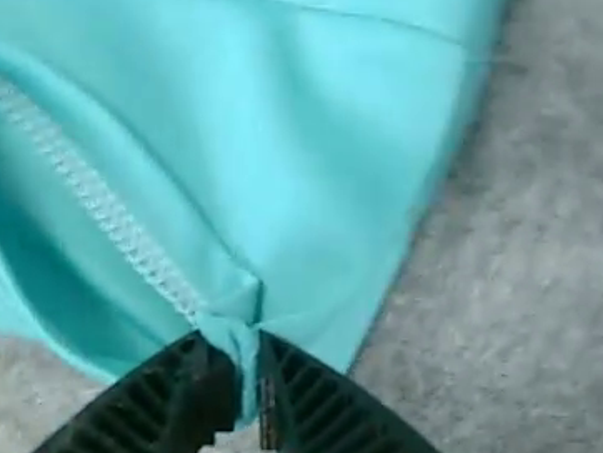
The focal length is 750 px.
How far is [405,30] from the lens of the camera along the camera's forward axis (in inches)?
6.72

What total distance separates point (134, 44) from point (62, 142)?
28 mm

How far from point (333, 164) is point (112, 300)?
64 millimetres

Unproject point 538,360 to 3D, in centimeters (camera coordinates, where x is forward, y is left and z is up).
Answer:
(20.4, -6.4, -3.6)

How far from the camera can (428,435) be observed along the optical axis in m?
0.21

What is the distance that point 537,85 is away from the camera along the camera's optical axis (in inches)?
7.15

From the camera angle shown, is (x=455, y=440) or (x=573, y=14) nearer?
(x=573, y=14)

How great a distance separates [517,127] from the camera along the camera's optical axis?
0.606ft

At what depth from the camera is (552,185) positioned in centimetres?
18.9

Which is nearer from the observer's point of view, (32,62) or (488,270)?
(32,62)

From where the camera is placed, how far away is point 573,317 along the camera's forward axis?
200 mm

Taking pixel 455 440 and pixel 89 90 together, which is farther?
pixel 455 440

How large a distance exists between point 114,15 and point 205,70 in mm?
24

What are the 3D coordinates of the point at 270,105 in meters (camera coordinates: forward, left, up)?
(0.174, 0.007, 0.028)

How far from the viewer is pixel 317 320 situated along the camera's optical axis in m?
0.19

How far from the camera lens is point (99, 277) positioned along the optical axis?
0.606 feet

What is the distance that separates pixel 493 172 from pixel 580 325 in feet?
0.16

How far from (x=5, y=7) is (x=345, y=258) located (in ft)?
0.32

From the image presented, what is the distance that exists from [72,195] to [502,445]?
135 mm

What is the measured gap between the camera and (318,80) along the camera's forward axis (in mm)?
175

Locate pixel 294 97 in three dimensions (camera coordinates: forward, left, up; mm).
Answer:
(175, 2, 30)
